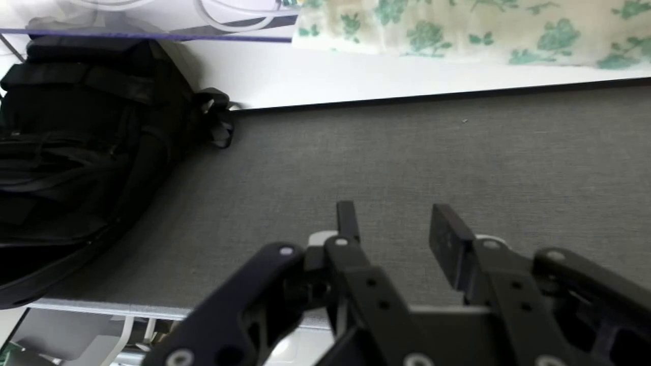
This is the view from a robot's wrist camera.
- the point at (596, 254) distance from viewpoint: 0.44 m
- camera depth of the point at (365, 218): 0.55 m
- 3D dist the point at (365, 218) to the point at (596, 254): 0.28 m
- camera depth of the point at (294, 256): 0.12 m
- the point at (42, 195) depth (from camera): 0.47 m
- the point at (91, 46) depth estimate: 0.62 m
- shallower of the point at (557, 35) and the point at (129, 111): the point at (557, 35)
